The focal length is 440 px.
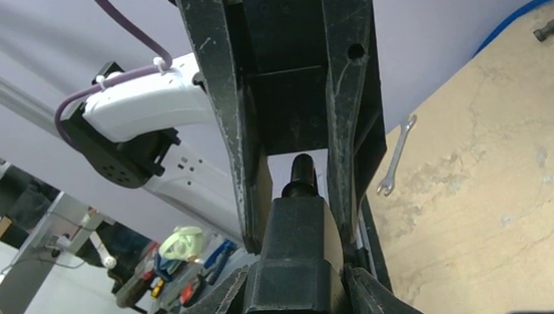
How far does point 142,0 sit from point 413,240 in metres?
0.585

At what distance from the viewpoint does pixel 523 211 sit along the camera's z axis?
1.626 feet

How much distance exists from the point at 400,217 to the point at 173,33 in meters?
0.497

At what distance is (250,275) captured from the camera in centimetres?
11.2

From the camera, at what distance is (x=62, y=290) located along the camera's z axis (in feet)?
7.995

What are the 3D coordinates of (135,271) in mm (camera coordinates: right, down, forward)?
(-529, 431, 1669)

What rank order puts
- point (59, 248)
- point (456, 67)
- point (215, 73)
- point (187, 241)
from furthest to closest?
point (59, 248) > point (187, 241) > point (456, 67) > point (215, 73)

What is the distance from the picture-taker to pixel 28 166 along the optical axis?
114.4 cm

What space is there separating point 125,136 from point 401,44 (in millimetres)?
516

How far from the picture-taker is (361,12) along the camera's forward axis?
18.8 cm

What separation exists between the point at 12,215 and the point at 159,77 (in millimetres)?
1053

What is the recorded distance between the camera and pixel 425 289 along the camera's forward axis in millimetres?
552

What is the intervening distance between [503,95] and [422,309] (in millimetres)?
340

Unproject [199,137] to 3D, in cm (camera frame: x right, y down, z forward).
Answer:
(-15.4, -3.8, 89.2)

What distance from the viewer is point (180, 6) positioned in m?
0.201

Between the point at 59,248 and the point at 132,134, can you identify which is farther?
the point at 59,248

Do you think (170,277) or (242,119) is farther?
(170,277)

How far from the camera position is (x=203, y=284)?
1.088 metres

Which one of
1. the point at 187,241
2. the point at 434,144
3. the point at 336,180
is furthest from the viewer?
the point at 187,241

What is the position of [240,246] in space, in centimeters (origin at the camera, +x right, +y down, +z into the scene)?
(-8.4, 21.1, 103.5)

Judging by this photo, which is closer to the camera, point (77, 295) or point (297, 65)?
point (297, 65)

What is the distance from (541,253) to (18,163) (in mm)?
1171

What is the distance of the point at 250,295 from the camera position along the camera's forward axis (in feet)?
0.327
